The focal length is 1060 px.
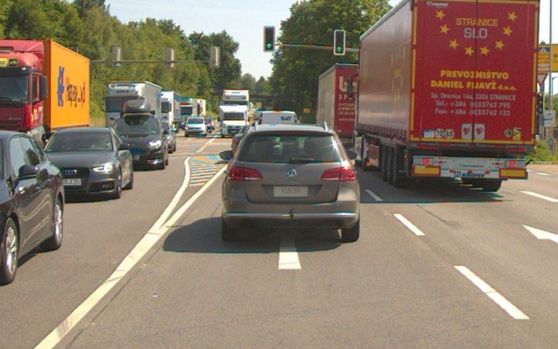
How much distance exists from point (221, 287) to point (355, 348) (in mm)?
2808

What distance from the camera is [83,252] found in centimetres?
1272

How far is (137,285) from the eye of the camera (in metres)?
10.1

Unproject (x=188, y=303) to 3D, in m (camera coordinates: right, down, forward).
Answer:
(-0.76, 1.03, 9.01)

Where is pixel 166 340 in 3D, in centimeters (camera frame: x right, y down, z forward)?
(-79, 111, 755)

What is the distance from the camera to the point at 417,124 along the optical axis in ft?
68.9

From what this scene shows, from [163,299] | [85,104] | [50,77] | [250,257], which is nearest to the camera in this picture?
[163,299]

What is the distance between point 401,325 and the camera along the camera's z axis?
812cm

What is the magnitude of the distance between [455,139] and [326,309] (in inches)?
497

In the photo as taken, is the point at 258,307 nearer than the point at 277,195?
Yes

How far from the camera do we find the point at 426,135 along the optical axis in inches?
823

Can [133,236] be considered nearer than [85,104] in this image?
Yes

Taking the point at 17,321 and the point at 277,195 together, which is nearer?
the point at 17,321

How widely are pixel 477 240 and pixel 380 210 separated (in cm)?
427

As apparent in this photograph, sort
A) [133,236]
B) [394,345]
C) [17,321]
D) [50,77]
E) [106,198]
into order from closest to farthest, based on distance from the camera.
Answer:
[394,345] → [17,321] → [133,236] → [106,198] → [50,77]

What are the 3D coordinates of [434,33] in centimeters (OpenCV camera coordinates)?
(307, -265, 2076)

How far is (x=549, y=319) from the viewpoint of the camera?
8362 millimetres

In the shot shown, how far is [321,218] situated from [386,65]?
14.1 metres

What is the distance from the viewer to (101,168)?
843 inches

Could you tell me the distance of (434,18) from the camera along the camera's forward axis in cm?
2078

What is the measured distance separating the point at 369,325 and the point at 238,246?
5.12 metres

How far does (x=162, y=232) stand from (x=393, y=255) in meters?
3.84

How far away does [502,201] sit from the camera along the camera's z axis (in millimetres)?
20578
